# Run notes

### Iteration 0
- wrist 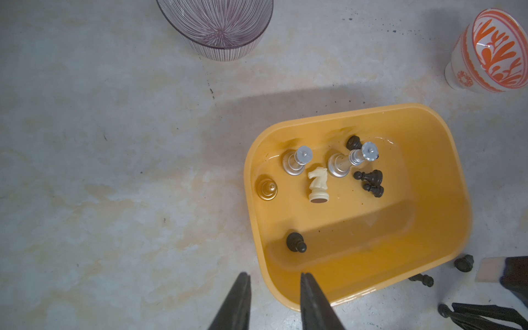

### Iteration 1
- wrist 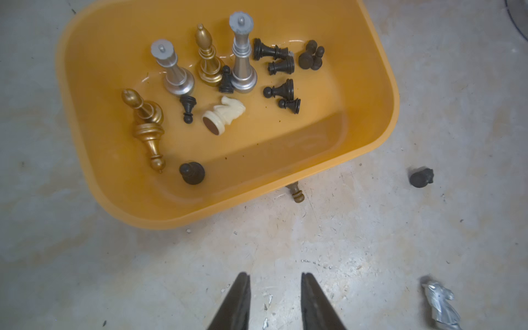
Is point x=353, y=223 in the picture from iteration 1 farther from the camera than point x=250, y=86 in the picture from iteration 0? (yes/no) No
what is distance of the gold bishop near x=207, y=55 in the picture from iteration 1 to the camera Around 16.9 cm
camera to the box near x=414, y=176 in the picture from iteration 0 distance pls Around 25.6 cm
